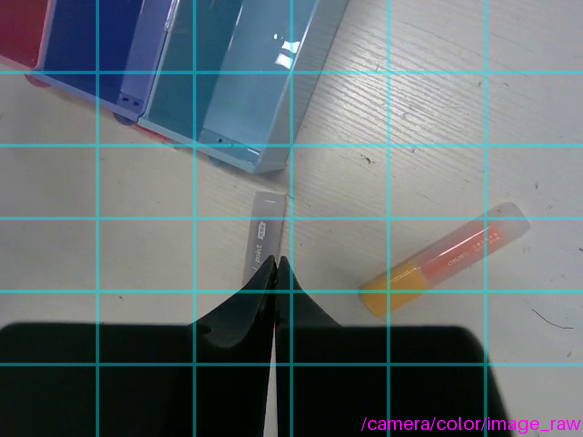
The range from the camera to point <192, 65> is 22.3 cm.
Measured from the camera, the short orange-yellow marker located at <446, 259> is 23.6 cm away.
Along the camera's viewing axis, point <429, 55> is 23.0 cm out.
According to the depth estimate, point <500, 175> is 23.3 cm from the camera.
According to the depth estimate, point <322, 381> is 3.2 cm from the camera.
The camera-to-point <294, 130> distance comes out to 24.2 cm.
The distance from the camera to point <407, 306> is 26.0 cm.
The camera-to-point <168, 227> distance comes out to 29.1 cm.
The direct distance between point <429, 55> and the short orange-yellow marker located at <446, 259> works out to 13.4 cm.
